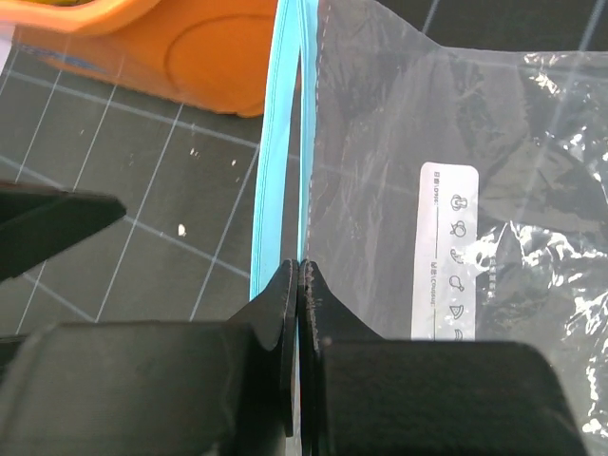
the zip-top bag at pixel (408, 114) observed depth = 28.0 centimeters.
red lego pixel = Not in this picture.
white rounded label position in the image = (446, 251)
